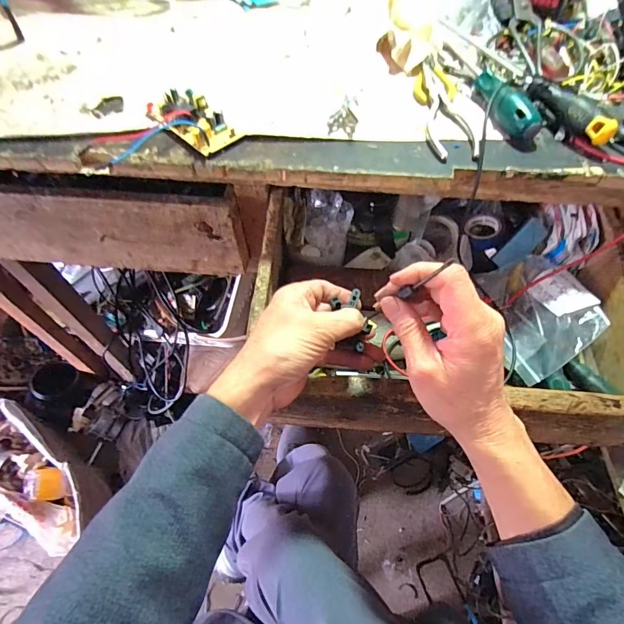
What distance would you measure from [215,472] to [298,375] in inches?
3.55

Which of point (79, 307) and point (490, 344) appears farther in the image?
point (79, 307)

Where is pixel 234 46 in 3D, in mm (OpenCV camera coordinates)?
(-97, -331, 491)

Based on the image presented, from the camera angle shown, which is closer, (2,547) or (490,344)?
(490,344)

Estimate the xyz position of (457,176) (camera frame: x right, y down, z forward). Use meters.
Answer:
(0.140, -0.130, 0.379)

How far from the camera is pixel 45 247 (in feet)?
1.76

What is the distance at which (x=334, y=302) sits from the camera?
1.171ft

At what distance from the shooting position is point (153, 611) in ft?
0.78

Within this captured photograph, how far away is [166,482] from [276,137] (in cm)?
32.3

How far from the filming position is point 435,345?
0.29 metres

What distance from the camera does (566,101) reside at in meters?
0.38

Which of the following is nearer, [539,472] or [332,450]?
[539,472]

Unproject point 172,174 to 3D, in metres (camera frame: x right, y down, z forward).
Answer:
(-0.135, -0.133, 0.381)

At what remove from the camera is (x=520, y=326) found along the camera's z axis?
0.46 m

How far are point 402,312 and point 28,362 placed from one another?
3.863ft

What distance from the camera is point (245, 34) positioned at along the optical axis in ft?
1.66

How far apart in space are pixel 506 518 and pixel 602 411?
134 millimetres

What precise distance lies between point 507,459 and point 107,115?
1.604ft

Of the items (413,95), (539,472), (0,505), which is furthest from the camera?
(0,505)

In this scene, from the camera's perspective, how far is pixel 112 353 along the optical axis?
0.94 m

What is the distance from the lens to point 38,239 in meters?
0.52

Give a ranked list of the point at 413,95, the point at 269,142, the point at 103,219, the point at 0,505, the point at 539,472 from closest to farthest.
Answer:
the point at 539,472
the point at 269,142
the point at 413,95
the point at 103,219
the point at 0,505

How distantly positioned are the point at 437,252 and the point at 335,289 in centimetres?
21.1
